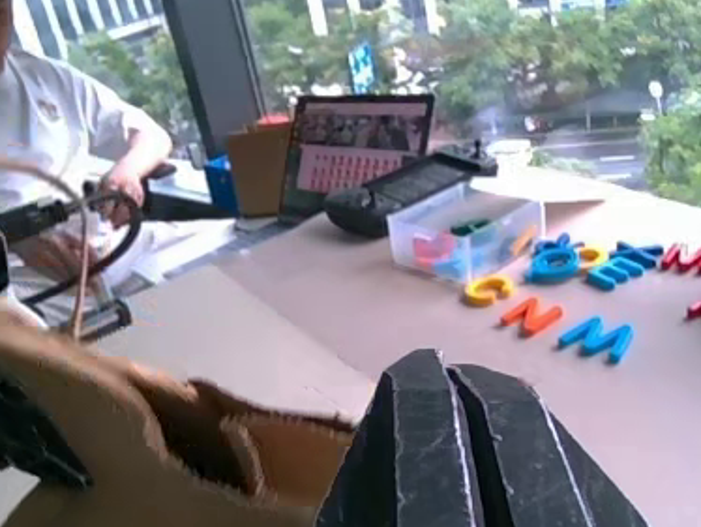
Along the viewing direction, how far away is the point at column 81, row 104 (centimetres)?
122.3
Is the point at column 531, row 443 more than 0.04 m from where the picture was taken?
Yes
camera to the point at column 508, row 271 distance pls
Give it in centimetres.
67.4
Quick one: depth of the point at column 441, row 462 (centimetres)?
6.8
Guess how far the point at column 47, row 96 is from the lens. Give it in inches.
46.2
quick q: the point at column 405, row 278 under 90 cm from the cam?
Yes
